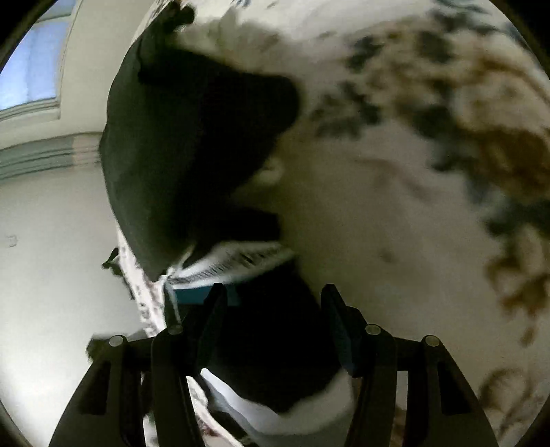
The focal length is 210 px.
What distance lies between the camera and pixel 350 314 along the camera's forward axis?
0.087m

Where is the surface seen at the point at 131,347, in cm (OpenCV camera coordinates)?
(-5.7, 4.5, 6.1)

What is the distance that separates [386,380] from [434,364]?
22mm

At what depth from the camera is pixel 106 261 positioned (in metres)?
1.369

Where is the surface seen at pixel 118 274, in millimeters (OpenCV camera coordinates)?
(-1271, 333, 1350)

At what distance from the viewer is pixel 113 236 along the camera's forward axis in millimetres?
1502

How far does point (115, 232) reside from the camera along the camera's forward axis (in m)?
1.528

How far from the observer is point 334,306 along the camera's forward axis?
9.5 centimetres

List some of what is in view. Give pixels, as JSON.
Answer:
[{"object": "window", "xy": [31, 65]}]

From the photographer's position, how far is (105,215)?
4.889ft

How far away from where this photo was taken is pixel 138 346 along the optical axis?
0.205 ft

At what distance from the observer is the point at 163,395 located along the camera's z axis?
0.129ft

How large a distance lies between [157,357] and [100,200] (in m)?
2.176
